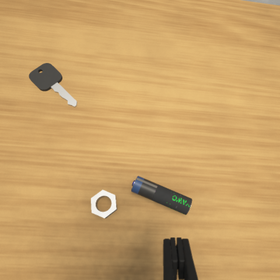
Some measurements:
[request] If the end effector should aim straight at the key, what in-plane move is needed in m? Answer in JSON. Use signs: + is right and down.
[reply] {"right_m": -0.110, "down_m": -0.070}
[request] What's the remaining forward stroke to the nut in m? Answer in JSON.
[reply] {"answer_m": 0.072}
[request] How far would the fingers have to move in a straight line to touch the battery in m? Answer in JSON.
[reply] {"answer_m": 0.074}
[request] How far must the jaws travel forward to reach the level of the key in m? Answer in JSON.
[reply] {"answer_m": 0.139}
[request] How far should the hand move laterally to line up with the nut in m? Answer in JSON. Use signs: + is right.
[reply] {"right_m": -0.056}
